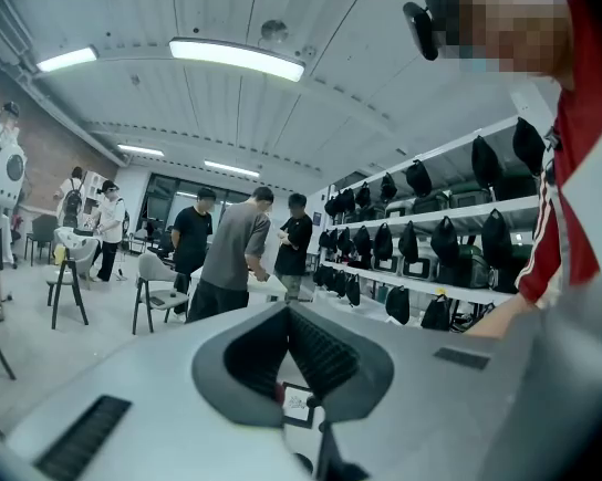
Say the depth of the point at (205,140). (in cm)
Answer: roughly 260.3 centimeters
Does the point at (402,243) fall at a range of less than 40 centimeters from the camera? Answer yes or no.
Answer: no
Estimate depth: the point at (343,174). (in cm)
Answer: roughly 307.3 centimeters
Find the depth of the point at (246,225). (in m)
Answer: roughly 1.094 meters
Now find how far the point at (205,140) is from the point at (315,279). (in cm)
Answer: roughly 320.3 centimeters
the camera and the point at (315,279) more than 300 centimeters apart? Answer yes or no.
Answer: no
